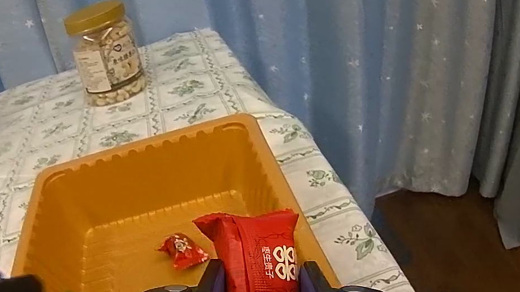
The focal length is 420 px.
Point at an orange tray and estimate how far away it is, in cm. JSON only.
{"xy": [101, 214], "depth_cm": 38.3}
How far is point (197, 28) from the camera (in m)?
0.82
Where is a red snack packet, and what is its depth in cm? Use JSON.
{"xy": [178, 247], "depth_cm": 32.8}
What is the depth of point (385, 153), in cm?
131.4
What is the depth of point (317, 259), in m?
0.22
